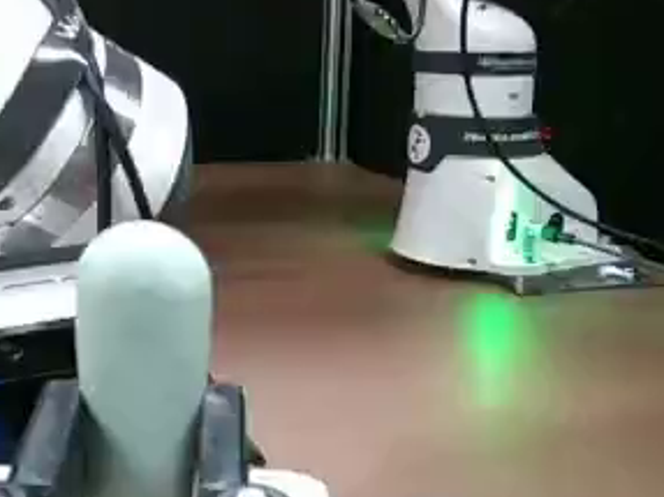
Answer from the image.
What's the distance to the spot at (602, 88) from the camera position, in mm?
I'd say 959 mm.

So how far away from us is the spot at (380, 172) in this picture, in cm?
Roughly 140.8 cm from the viewpoint.

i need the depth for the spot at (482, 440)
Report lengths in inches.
I'd estimate 20.9 in.

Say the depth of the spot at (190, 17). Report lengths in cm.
Close to 134.2 cm.

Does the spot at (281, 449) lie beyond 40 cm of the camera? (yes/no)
yes

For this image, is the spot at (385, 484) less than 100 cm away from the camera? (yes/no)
yes

